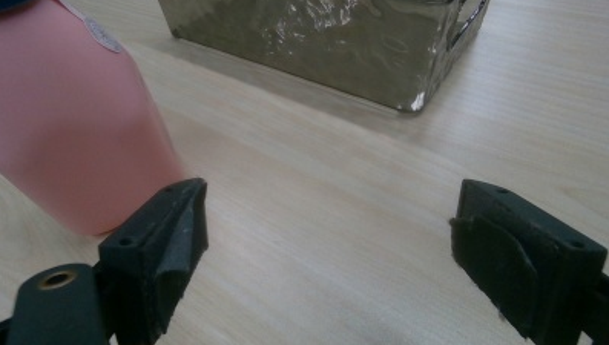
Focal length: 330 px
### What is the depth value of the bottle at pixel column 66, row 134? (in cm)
It's about 13.4cm away.

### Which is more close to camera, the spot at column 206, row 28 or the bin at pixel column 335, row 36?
It looks like the bin at pixel column 335, row 36 is nearer.

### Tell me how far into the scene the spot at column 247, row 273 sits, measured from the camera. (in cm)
I'd estimate 16.5cm.

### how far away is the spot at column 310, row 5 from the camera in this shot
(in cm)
Around 21.2cm.

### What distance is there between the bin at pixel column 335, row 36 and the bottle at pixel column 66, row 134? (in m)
Around 0.163m, point to point.

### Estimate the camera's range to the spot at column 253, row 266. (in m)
Roughly 0.168m from the viewpoint.

